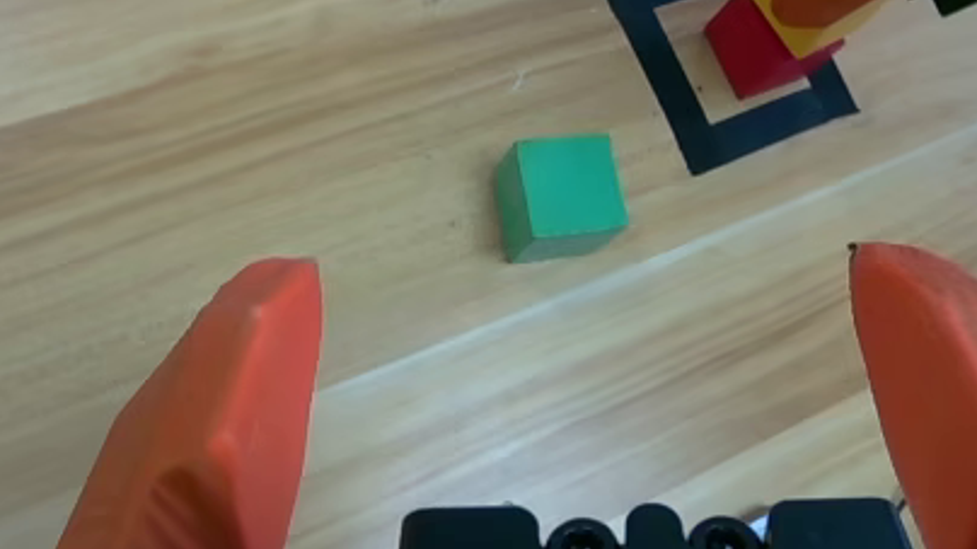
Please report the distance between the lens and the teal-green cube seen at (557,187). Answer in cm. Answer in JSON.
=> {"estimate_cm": 37.1}
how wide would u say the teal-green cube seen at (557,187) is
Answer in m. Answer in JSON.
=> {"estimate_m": 0.050}
